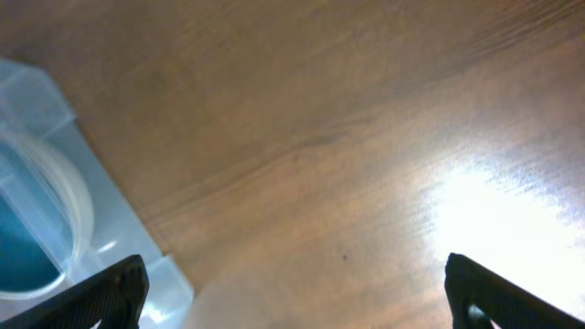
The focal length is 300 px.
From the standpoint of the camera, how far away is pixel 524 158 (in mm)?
329

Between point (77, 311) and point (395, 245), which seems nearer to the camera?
point (77, 311)

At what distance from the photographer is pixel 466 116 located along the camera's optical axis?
1.071 feet

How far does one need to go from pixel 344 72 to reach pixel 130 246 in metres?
0.34

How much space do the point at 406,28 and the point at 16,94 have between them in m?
0.46

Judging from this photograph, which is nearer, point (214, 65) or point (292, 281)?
point (214, 65)

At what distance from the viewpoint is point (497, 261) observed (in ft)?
1.16

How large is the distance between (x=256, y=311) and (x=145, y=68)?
0.33m

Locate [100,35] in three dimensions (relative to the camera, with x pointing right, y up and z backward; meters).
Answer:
(-0.221, 0.149, -0.342)

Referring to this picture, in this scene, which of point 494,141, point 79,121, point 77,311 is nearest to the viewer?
point 77,311

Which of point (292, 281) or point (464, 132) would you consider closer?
point (464, 132)

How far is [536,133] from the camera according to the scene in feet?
1.06

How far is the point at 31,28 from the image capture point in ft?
1.14

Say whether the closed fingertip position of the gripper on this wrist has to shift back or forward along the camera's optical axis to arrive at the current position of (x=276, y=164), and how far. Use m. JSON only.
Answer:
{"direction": "forward", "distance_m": 0.257}

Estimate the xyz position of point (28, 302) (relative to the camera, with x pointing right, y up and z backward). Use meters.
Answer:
(-0.365, -0.194, -0.412)

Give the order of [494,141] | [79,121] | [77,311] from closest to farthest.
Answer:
[77,311] < [494,141] < [79,121]

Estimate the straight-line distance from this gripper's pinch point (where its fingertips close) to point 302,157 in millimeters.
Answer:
258

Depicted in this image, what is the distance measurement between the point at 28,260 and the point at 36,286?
0.05 m

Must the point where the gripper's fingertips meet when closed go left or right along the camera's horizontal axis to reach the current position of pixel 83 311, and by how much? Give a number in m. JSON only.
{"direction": "left", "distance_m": 0.050}

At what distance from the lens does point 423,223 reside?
35.1 cm

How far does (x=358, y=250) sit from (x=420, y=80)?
0.690 feet

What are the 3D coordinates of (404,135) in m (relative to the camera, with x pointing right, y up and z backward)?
(0.130, 0.031, -0.335)

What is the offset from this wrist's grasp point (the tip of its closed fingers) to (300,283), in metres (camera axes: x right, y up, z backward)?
(0.014, -0.119, -0.283)

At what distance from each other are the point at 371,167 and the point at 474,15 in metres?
0.19

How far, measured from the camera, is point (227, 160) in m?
0.36

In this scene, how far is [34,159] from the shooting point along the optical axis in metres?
0.32

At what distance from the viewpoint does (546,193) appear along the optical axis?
0.33 meters
